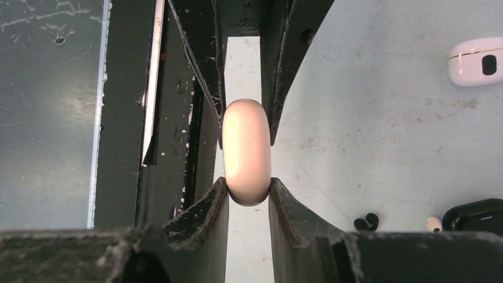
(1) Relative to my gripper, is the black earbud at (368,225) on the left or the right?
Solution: right
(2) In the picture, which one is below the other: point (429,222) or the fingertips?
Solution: point (429,222)
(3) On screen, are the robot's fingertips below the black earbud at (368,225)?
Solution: no
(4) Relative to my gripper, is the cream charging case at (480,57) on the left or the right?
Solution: right
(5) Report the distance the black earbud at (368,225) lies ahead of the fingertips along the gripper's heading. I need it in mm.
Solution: 41
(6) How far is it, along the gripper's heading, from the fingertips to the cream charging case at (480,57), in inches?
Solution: 5.8
